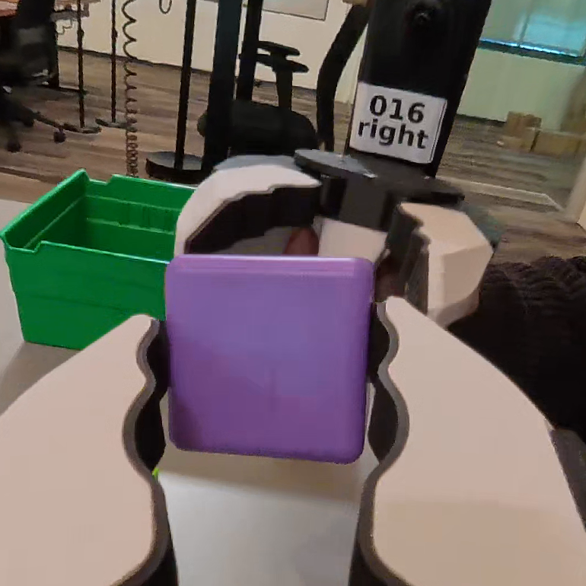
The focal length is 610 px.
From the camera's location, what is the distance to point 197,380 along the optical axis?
12.4 cm

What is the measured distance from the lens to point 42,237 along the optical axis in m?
0.560

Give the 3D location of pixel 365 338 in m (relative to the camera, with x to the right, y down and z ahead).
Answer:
(0.014, 0.010, 0.122)

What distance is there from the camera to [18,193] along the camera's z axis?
9.580 feet

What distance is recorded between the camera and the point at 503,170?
5.130 meters

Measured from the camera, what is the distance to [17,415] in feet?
0.302

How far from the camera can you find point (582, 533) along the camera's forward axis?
7.5cm

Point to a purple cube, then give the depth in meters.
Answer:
(268, 357), 0.122 meters

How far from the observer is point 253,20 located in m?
2.749

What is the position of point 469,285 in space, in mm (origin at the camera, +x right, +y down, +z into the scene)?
(49, 0, 177)

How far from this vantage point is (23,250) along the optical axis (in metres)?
0.483
